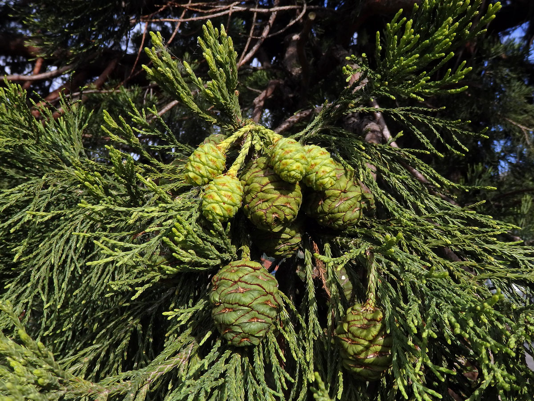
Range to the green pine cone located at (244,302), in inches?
9.9

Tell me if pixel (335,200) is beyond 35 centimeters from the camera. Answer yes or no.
No

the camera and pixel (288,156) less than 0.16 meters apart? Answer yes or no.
No

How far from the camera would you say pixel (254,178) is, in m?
0.268

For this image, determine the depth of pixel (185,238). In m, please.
0.247

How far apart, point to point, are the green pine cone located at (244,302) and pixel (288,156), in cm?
9.7

